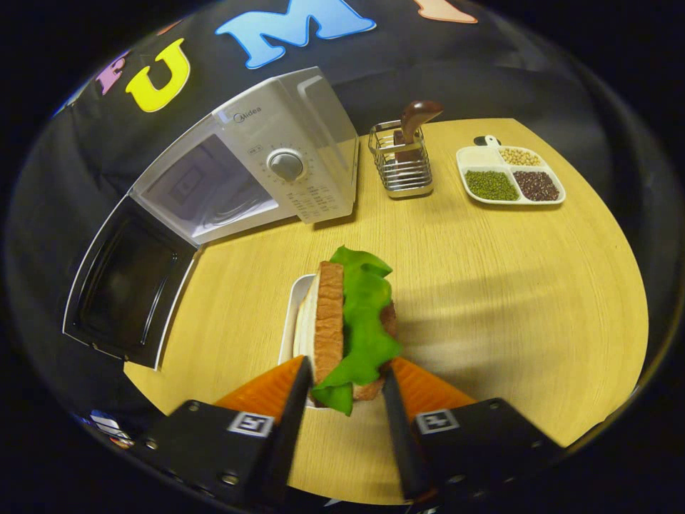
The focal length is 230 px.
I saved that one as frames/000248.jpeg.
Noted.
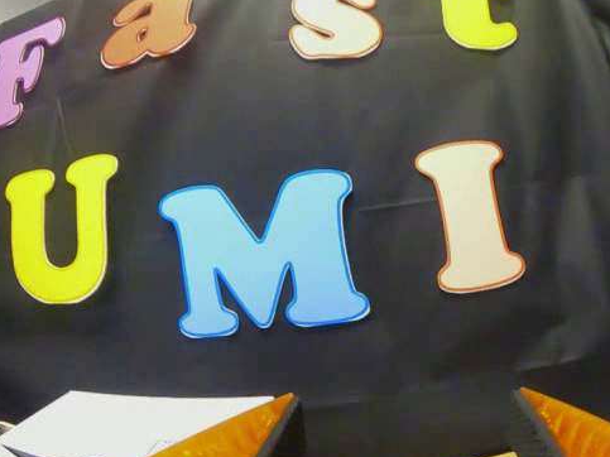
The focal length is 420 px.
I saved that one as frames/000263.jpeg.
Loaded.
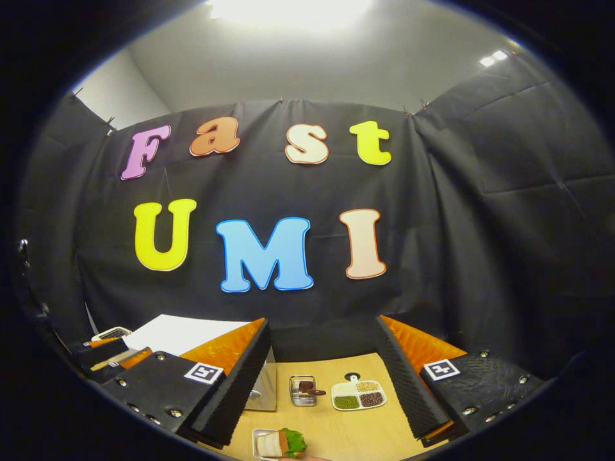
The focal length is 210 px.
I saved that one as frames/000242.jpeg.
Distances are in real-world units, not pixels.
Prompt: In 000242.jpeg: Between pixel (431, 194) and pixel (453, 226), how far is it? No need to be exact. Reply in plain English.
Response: Approximately 20 cm.

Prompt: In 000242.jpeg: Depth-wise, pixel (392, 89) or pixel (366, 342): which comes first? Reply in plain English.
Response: Pixel (366, 342).

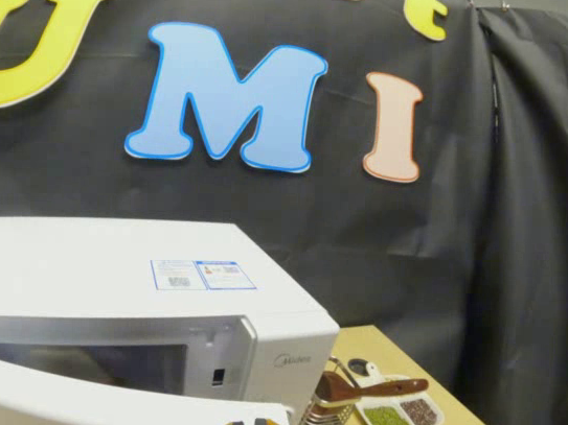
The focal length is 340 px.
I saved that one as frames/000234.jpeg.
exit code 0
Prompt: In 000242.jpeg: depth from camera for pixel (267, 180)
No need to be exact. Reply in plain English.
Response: 78 cm, roughly.

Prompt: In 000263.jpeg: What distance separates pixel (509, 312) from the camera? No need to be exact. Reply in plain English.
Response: About 67 cm from the camera.

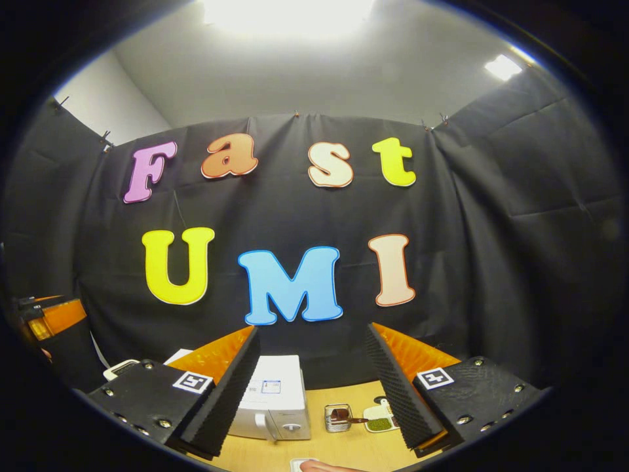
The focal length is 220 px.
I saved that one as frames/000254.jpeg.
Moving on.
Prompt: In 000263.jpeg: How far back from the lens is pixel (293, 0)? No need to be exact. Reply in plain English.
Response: About 75 cm from the camera.

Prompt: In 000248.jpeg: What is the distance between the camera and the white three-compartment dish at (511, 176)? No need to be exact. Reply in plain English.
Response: The white three-compartment dish at (511, 176) sits about 25 cm away.

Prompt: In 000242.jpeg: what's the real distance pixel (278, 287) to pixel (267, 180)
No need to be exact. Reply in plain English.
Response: Around 47 cm, point to point.

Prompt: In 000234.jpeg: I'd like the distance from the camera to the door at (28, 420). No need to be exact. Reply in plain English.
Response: 9 cm or so.

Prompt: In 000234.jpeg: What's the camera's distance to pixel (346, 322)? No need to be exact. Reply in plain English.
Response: I'd estimate 78 cm.

